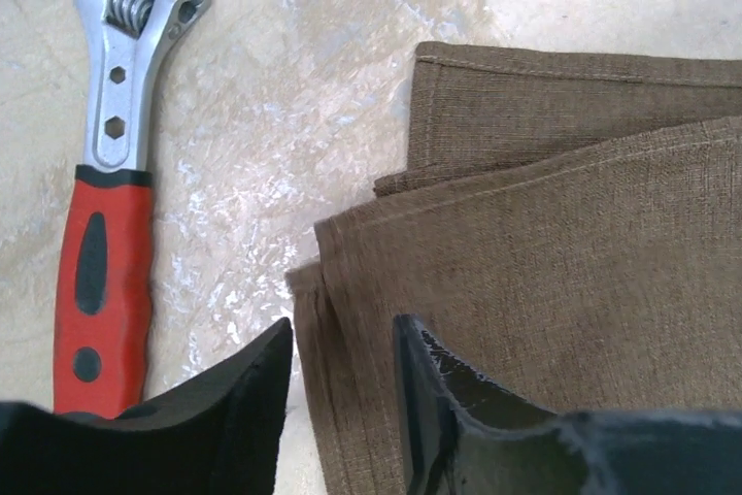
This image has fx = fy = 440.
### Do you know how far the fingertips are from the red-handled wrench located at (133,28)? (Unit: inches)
around 5.7 in

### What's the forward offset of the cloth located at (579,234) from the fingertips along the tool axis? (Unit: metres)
around 0.036 m

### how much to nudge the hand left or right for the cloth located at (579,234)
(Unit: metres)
0.086 m to the right

